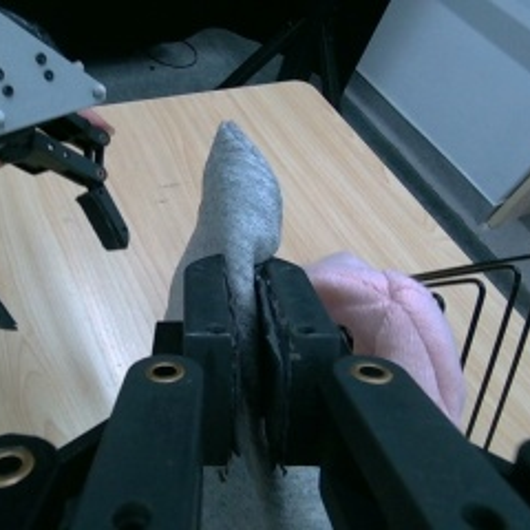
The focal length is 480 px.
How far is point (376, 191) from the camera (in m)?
0.57
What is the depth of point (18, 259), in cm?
43.4
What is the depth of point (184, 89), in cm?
164.9
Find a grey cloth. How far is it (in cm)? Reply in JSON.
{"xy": [250, 230], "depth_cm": 10.9}
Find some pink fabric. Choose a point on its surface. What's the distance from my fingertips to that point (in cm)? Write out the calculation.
Where the fingertips would meet: pixel (237, 292), depth ≈ 11.2 cm
Pink fabric: pixel (378, 303), depth ≈ 22.8 cm
Forward = object depth − fingertip depth = 22.8 − 11.2 = 11.6 cm
Right of the fingertips ≈ 7.6 cm
Down from the fingertips ≈ 1.2 cm
Straight-line distance = √(forward² + right² + down²) = √(11.6² + 7.6² + 1.2²) = 13.9 cm
